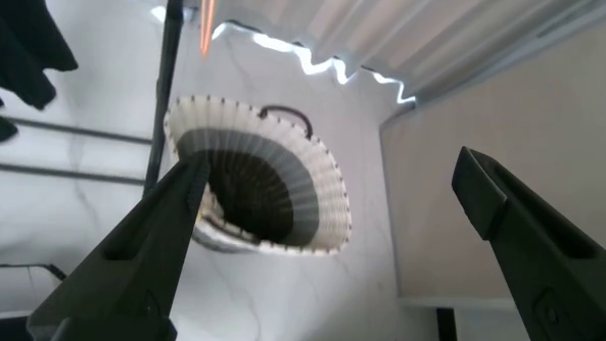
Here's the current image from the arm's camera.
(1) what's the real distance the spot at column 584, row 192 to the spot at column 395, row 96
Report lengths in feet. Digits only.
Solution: 3.2
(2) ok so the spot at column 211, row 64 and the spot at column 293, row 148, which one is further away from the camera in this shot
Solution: spot at column 211, row 64
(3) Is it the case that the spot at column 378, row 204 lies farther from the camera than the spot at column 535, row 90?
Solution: Yep
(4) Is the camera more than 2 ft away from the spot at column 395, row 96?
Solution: Yep
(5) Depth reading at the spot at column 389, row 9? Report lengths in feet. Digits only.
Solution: 4.0
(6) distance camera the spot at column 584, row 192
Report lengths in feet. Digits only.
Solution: 2.9
